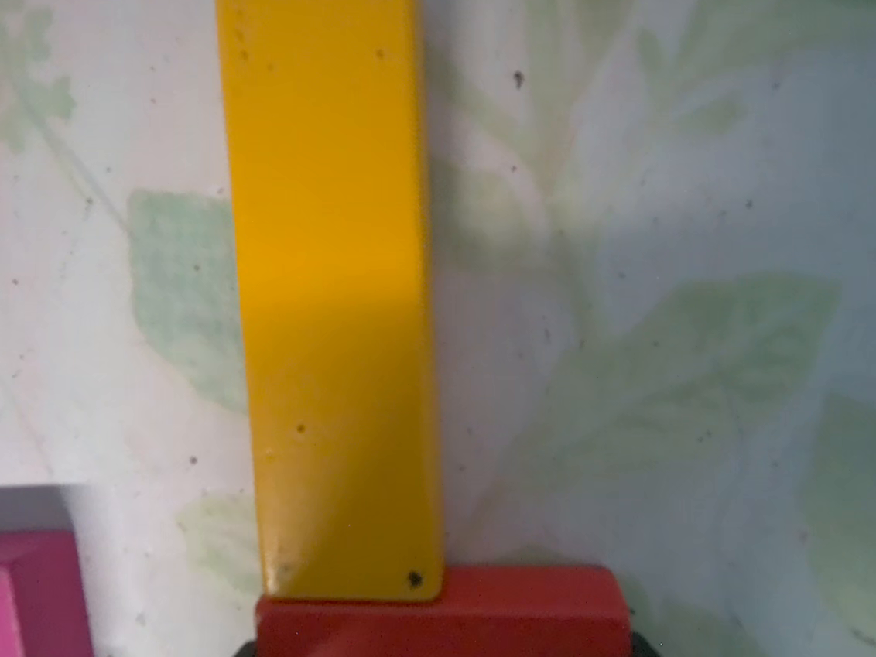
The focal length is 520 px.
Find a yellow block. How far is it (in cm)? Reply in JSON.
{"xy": [320, 23], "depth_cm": 7.4}
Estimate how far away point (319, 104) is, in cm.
7.5
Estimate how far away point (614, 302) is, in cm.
8.8
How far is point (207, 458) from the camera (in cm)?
10.0
